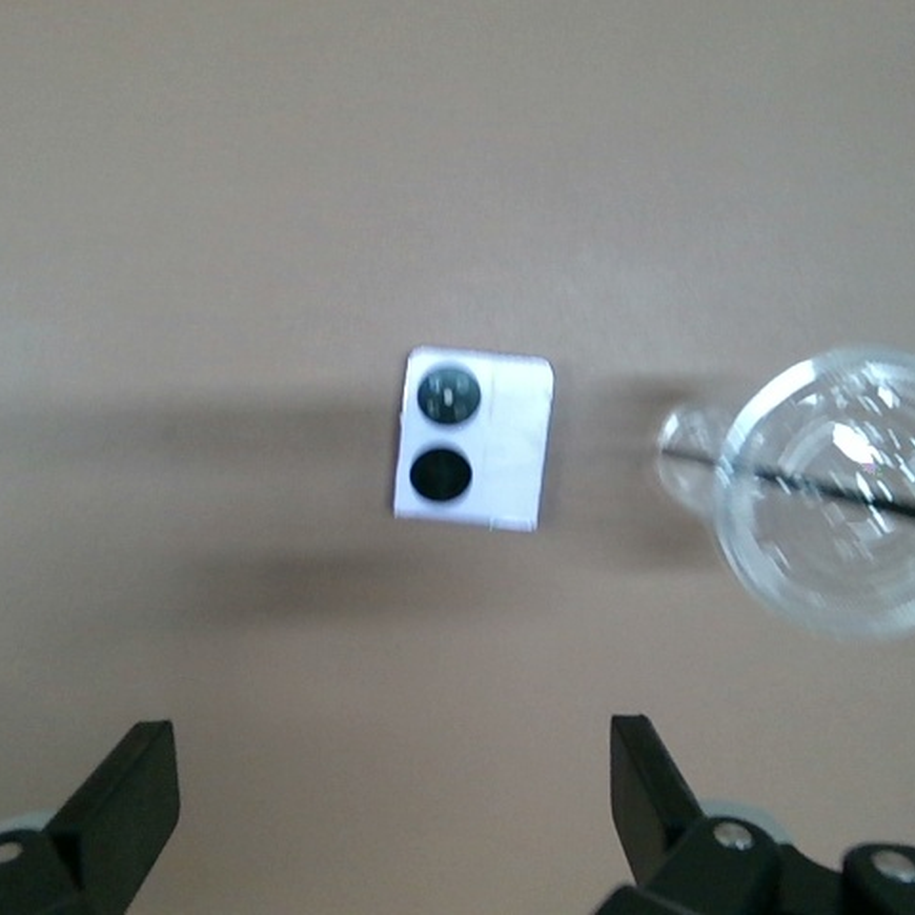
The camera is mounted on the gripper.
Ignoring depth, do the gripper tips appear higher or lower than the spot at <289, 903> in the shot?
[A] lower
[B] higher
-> [B]
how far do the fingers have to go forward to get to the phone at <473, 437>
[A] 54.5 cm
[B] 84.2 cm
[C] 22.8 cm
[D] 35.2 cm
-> [C]
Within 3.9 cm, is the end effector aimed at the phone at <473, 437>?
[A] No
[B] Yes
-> [A]
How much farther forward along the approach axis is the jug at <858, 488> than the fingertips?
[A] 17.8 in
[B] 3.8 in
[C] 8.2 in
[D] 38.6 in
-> [B]
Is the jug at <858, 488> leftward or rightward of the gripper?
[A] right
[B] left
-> [A]
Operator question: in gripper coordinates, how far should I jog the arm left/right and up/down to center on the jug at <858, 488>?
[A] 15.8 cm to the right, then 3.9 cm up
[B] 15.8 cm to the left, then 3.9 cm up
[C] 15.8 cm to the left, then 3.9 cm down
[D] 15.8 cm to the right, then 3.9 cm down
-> [A]
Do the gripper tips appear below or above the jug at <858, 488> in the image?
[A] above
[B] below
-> [B]
